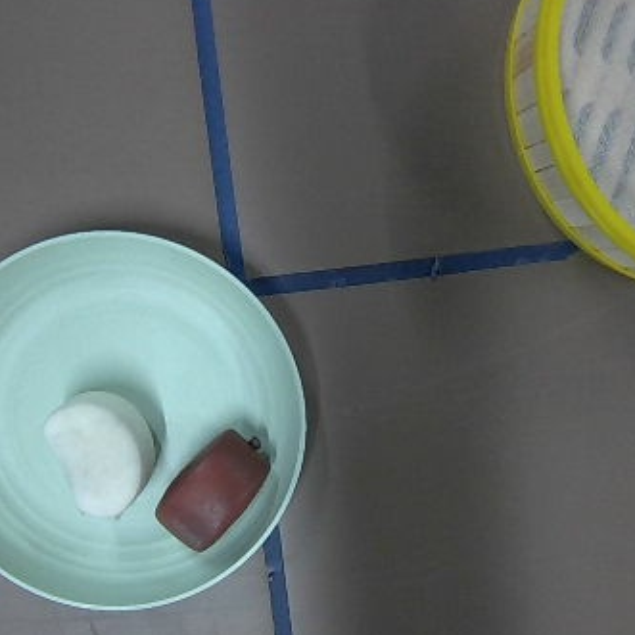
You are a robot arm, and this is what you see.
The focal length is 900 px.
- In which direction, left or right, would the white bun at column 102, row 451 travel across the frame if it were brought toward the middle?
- right
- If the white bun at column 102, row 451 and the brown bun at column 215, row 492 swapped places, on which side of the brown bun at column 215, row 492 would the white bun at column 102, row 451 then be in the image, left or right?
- right
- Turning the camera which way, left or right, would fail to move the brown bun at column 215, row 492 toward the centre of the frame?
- right
